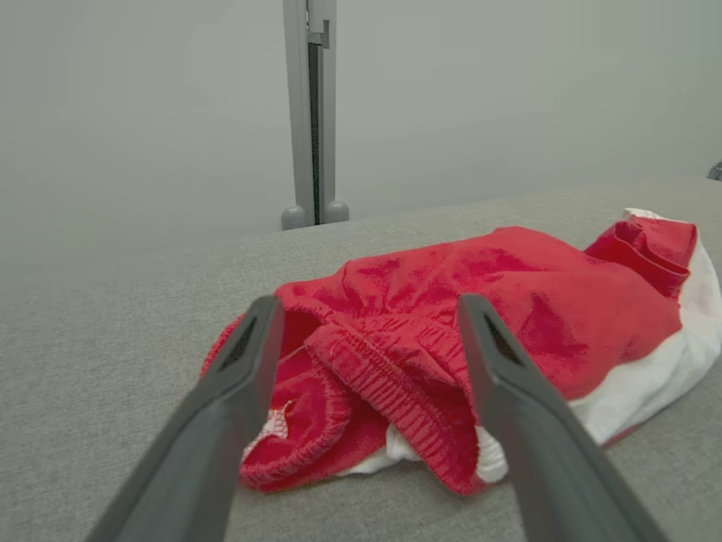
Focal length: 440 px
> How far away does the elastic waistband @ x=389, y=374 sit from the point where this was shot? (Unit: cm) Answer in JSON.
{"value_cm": 16.3}
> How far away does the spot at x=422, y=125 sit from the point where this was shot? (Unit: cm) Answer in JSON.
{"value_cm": 73.0}
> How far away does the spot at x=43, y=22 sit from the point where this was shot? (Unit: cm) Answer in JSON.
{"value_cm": 49.8}
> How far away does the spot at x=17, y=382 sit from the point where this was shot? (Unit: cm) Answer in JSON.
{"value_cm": 23.5}
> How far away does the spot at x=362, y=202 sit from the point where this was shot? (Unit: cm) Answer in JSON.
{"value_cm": 77.2}
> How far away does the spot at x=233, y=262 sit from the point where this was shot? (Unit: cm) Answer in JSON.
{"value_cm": 34.8}
